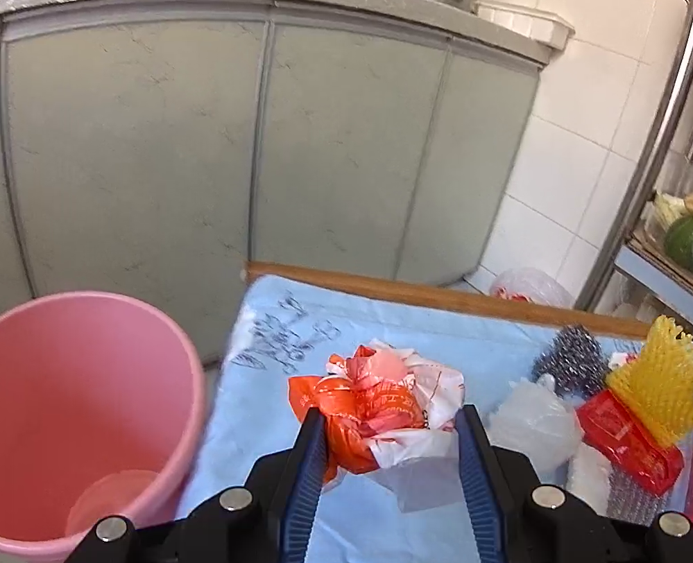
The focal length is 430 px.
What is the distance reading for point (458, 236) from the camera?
116.3cm

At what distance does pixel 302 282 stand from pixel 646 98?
3.093 ft

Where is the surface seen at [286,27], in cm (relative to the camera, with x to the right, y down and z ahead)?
(-10.2, -39.1, 57.3)

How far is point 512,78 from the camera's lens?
0.923 m

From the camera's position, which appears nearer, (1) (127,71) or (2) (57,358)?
(2) (57,358)

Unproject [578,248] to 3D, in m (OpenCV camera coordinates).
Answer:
(0.619, -0.098, 1.031)

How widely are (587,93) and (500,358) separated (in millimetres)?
914

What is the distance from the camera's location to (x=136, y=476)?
15.75 inches

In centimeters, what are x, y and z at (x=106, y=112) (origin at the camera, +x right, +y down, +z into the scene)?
(-33.4, -23.4, 49.0)

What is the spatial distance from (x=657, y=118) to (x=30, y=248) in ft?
3.063

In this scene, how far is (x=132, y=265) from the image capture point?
640mm

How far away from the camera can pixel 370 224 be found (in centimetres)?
93.2

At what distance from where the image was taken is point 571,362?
298mm

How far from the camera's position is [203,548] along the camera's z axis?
0.201 ft

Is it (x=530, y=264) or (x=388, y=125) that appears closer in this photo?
(x=388, y=125)

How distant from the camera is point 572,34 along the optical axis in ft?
2.830

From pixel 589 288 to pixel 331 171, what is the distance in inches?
19.94

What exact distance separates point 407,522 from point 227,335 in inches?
27.45

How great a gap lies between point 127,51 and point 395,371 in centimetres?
56.7

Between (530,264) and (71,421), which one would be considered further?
(530,264)

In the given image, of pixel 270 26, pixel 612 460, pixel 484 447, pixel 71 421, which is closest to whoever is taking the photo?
pixel 484 447

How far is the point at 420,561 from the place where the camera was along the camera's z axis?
191mm

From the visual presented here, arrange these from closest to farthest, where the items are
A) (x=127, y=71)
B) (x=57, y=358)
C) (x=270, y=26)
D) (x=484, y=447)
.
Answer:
(x=484, y=447)
(x=57, y=358)
(x=127, y=71)
(x=270, y=26)
